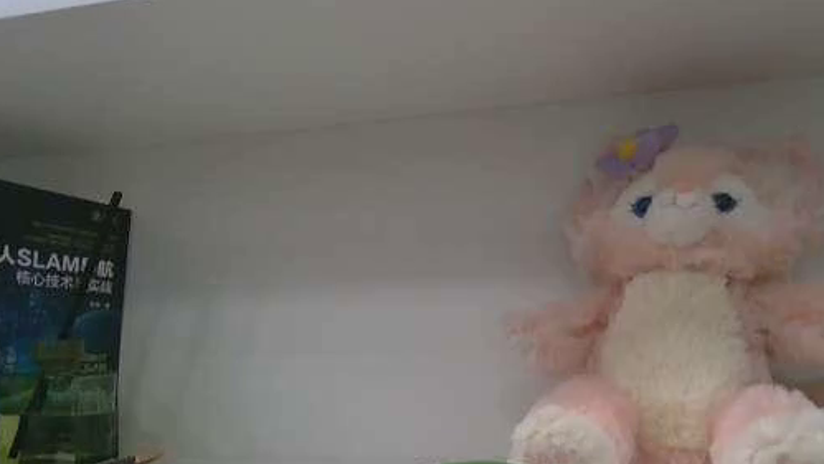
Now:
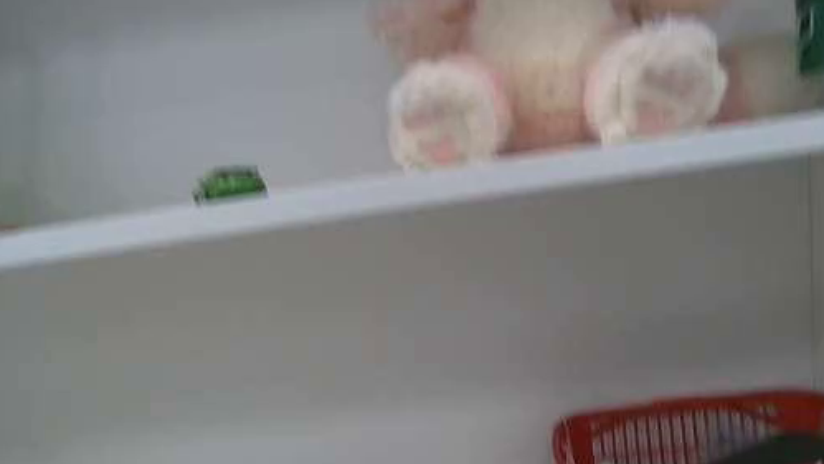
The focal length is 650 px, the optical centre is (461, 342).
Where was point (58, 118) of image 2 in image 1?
[215, 353]
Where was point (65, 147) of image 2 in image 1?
[214, 379]
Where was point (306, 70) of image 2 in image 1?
[439, 340]
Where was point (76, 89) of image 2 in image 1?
[236, 331]
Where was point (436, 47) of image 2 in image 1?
[565, 362]
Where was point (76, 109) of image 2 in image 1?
[232, 348]
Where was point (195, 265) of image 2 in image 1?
out of view
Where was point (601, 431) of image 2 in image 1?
out of view
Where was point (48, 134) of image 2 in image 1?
[204, 365]
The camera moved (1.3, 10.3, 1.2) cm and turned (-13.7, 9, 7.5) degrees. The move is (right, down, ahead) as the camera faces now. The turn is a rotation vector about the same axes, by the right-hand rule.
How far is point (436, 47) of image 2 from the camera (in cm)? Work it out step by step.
In image 1: (565, 362)
Lens distortion: small
With the camera's turn undone = (565, 362) rotated by (13.7, -9, -7.5) degrees = (454, 198)
Parallax in y = 198 − 47 = 151 px
Pixels from centre = 198 − 342 = -144 px
Depth = (focal length × move down − pixels from centre × move ahead) / parallax = (650 × 10.3 − (-144) × 1.2) / 151 = (6695 − (-172.8)) / 151 = 6867.8 / 151 = 45.5 cm
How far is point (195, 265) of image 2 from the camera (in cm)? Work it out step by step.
In image 1: out of view, so can't triangulate
Depth ≈ 60.4 cm
